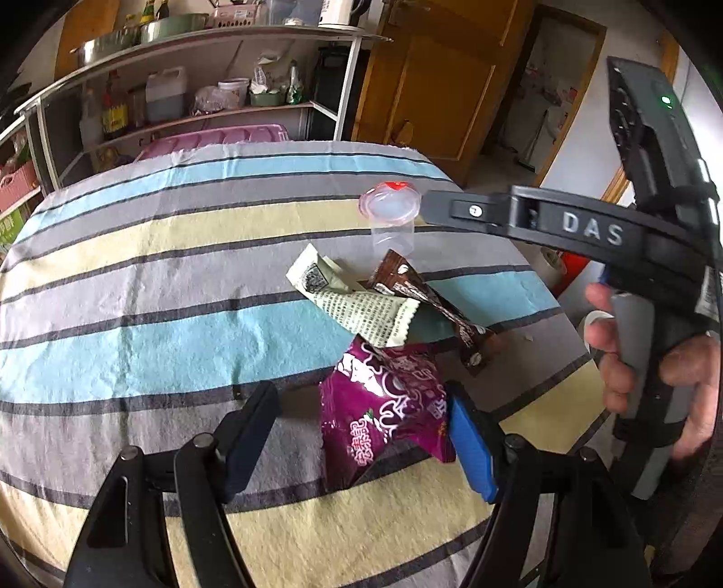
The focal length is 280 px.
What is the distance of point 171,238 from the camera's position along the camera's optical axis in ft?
0.545

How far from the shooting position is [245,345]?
13.3 cm

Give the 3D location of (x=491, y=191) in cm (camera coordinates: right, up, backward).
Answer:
(94.0, 83.5, -165.5)

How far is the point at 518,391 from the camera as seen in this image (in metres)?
0.145

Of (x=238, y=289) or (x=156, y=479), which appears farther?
(x=238, y=289)

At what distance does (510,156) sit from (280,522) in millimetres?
3421

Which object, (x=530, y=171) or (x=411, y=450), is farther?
(x=530, y=171)

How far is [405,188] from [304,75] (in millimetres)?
1132

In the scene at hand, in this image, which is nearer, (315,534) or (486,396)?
(315,534)

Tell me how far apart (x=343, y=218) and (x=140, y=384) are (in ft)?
0.595

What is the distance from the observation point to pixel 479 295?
0.619ft

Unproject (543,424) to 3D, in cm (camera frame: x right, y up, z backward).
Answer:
(11.6, -7.0, -13.4)

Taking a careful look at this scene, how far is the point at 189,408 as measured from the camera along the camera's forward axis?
0.349 ft

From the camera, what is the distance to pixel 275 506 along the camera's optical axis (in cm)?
9.0

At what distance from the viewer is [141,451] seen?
0.200ft

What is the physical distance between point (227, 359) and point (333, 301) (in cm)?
6.4

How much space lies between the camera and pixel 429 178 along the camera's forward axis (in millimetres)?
299
